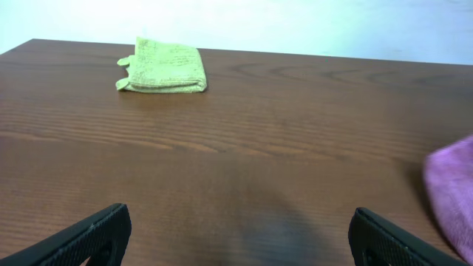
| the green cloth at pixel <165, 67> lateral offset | 13.3 cm left. |
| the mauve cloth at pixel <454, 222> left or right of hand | Right. |
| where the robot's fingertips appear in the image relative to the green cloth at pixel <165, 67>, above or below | Below. |
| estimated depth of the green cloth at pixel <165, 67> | 43.4 cm. |
